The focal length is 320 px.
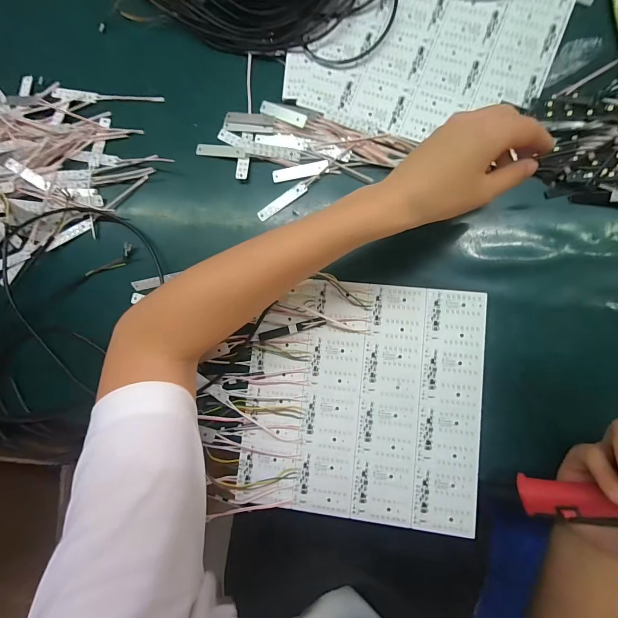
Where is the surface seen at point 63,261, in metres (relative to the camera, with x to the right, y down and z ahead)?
(-0.276, -0.054, 0.364)

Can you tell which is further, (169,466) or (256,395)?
(256,395)

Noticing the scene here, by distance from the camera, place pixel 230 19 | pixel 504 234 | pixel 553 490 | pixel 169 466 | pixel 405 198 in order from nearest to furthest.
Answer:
pixel 169 466, pixel 405 198, pixel 553 490, pixel 504 234, pixel 230 19

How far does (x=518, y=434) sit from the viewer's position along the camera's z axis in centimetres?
30.9

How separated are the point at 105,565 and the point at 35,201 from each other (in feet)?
1.324

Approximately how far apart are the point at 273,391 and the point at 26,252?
1.083 feet

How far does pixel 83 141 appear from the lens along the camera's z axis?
369mm

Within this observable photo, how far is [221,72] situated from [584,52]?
36.1 cm

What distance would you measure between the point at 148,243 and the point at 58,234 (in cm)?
10.7

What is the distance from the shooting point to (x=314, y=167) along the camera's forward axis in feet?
1.129

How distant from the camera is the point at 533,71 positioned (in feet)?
1.051

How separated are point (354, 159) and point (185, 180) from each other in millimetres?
189

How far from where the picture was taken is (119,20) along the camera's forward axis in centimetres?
38.4

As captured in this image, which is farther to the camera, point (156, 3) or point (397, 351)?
point (156, 3)

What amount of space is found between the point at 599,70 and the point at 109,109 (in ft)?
1.729

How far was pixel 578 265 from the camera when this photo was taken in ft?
1.021

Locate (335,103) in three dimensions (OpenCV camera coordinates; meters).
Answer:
(0.028, -0.216, 0.340)

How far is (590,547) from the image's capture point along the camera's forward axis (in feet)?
0.890

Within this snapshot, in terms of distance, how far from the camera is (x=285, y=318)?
33.8 centimetres

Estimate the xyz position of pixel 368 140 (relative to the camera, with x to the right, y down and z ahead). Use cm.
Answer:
(6.2, -17.4, 33.4)

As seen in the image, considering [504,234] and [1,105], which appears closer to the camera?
[504,234]

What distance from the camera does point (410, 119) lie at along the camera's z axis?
0.330 metres

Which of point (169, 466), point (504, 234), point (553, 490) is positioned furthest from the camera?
point (504, 234)
